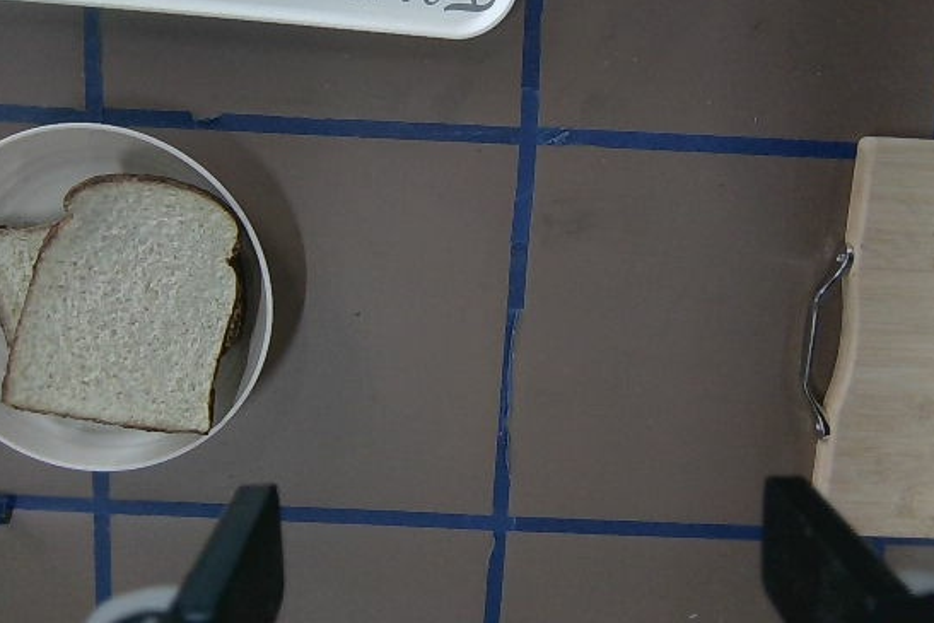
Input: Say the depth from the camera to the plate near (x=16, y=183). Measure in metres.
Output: 0.439 m
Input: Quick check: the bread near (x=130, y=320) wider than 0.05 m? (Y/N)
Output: Y
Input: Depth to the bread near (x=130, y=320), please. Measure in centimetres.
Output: 41.4 cm
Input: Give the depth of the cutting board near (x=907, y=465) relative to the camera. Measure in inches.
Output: 18.3 in
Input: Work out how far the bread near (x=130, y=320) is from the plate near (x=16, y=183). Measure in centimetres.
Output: 10.6 cm
